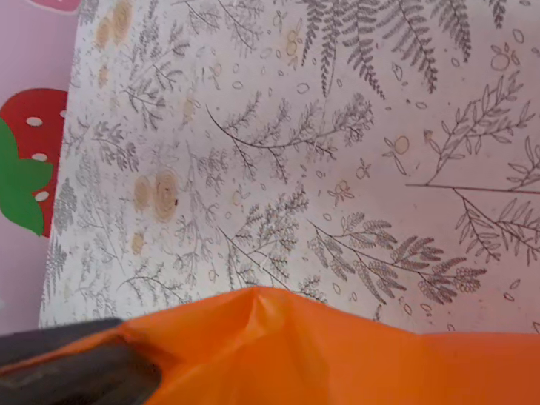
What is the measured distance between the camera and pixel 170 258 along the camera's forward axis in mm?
406

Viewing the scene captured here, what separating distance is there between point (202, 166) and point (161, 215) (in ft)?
0.22

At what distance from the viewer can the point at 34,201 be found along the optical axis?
67.9cm

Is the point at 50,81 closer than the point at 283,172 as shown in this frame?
No

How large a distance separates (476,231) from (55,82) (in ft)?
1.93

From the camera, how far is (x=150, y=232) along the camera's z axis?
434 millimetres

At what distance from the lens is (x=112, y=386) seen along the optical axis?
93mm

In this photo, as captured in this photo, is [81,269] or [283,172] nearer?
[283,172]

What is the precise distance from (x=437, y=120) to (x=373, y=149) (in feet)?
0.13

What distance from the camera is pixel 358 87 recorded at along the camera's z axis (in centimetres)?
26.7

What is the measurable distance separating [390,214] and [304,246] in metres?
0.06

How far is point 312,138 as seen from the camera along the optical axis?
0.955 feet

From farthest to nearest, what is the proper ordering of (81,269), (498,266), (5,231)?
(5,231) → (81,269) → (498,266)

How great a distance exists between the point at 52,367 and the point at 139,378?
0.047 ft

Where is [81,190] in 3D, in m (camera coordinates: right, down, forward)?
(-0.185, -0.006, 0.563)

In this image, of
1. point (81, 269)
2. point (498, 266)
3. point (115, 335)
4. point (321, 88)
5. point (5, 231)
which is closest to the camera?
point (115, 335)

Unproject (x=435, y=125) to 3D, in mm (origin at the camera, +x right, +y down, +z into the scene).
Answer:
(77, -33, 225)

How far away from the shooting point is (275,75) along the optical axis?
32.4 centimetres

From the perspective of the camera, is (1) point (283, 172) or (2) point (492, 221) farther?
(1) point (283, 172)

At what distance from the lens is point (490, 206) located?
19.7 cm

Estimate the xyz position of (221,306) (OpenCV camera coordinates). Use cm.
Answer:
(-0.9, 2.0, 10.5)

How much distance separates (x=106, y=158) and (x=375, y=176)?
33.6cm

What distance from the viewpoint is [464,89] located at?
215 millimetres
